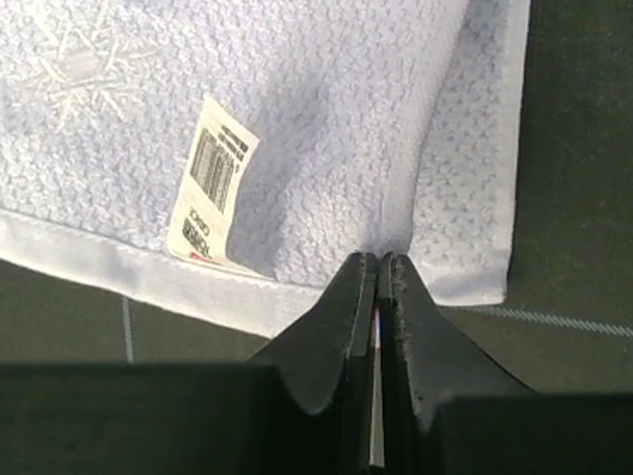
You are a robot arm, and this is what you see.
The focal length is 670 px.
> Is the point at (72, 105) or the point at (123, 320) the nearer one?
the point at (72, 105)
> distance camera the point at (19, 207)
211 mm
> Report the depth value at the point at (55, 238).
211 mm
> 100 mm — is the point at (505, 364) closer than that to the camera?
no
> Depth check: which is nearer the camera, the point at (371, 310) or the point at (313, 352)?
the point at (313, 352)
